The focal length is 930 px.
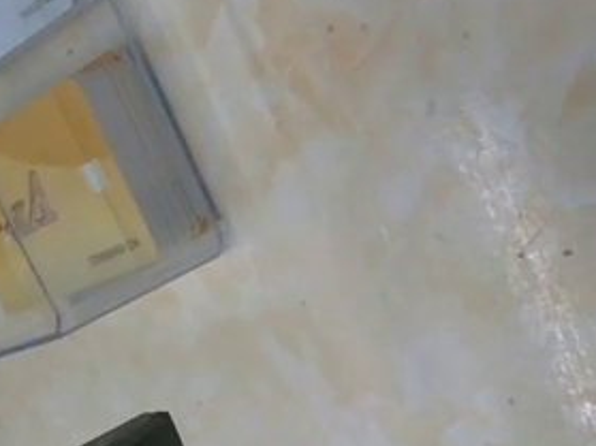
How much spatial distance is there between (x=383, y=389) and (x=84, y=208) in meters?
0.101

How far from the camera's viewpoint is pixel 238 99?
0.882 feet

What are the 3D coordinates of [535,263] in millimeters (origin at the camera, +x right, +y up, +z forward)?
(59, -10, 223)

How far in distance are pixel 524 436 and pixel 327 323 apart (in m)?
0.068

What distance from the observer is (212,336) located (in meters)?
0.309

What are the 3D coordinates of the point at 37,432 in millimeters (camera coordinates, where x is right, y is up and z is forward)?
(-105, -87, 400)

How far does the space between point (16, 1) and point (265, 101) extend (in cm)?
8.1

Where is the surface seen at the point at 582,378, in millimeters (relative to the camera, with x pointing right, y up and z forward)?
(72, -39, 224)

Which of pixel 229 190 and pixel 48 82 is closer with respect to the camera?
pixel 229 190

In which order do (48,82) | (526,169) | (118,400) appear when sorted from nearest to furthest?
(526,169), (48,82), (118,400)

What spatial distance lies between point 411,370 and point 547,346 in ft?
0.151

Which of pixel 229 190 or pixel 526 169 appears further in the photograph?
pixel 229 190

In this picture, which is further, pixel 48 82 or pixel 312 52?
pixel 48 82

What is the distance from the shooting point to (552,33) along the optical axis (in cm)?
20.2

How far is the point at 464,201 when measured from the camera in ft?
0.757

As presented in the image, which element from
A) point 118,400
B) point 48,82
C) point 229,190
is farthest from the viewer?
point 118,400

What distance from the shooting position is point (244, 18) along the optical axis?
258mm

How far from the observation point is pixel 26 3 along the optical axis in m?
0.286

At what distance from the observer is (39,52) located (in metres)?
0.315

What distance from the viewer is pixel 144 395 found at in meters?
0.344

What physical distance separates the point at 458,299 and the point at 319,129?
5.9 centimetres

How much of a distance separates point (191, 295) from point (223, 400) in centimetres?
3.8

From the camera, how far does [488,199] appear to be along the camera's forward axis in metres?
0.226
